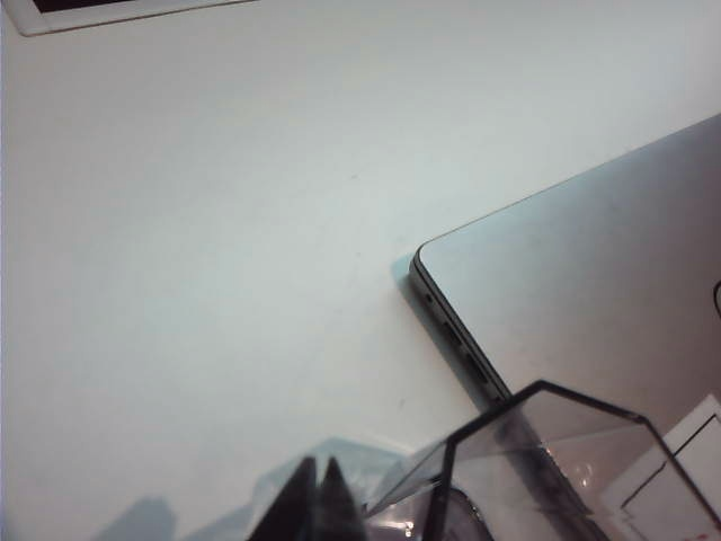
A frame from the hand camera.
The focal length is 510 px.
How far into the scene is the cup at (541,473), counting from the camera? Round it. Around 22 centimetres.
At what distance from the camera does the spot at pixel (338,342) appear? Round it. Around 23 centimetres.
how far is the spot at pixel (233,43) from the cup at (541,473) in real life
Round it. Around 28 centimetres.
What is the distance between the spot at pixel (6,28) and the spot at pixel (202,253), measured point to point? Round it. Around 16 centimetres.
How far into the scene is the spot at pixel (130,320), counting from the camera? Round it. Around 21 centimetres.
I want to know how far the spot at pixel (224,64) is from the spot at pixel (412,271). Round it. Around 16 centimetres.
